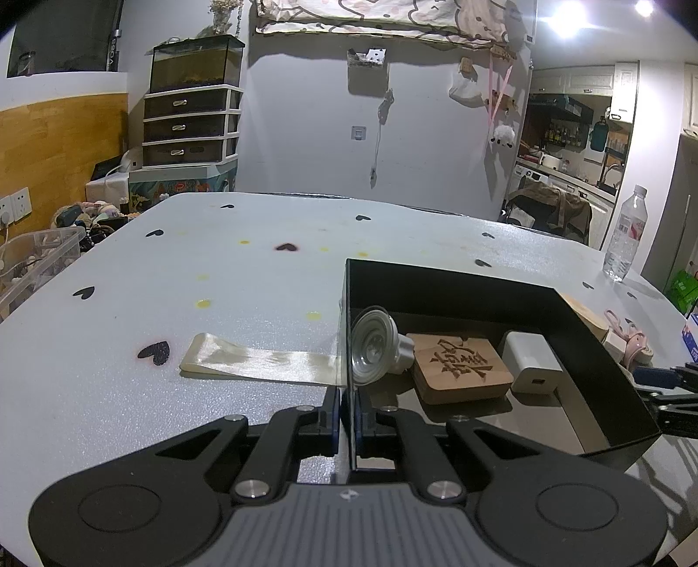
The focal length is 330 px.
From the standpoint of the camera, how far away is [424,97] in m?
1.003

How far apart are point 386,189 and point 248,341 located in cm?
112.4

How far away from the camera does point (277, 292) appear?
323 mm

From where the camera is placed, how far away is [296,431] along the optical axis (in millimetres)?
87

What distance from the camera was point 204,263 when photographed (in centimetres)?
35.9

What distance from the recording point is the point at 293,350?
255mm

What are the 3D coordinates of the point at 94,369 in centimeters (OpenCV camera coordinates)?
(-19.9, 4.0, 19.7)

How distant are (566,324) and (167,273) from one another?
411 millimetres

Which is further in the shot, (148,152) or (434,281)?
(148,152)

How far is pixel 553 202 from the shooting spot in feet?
3.664

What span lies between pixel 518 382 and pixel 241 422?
0.727 ft

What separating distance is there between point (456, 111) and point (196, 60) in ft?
3.200

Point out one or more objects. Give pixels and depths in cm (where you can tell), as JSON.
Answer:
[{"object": "pale grey wall", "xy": [305, 130], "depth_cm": 108.7}, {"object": "honey-coloured wooden wall panel", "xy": [57, 144]}, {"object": "bright ceiling light", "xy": [567, 21]}, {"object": "white three-drawer plastic cabinet", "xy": [192, 126], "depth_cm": 85.6}, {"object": "glass tank", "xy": [196, 61]}, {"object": "dim kitchen doorway", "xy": [571, 144], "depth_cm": 230.1}]

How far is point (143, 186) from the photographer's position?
2.892 ft

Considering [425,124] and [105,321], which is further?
[425,124]

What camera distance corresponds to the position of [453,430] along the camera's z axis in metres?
0.083

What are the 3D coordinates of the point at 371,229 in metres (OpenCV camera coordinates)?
(0.037, -0.144, 0.513)

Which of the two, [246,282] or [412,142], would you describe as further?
[412,142]
